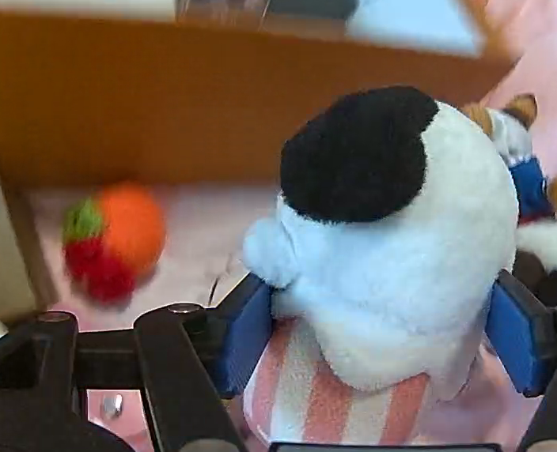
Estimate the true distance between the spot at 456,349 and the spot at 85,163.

roughly 18.8 cm

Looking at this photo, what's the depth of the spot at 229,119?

roughly 25.8 cm

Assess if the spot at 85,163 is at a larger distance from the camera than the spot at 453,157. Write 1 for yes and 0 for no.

1

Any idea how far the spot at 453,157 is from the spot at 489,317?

roughly 3.8 cm

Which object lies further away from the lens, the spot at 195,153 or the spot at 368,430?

the spot at 195,153

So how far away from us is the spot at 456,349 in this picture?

roughly 13.0 cm

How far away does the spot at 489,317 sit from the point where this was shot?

roughly 12.7 cm

